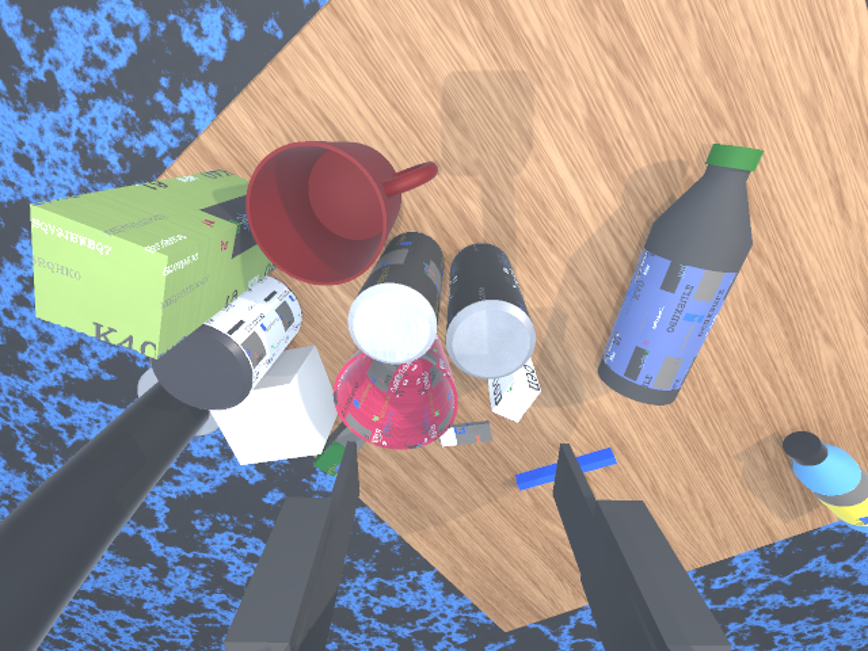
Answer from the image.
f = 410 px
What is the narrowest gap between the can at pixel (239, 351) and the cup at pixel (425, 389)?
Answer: 5 cm.
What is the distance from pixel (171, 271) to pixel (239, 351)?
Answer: 9 cm.
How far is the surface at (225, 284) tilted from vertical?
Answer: 0 degrees.
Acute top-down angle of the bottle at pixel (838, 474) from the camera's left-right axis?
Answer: 41 degrees.
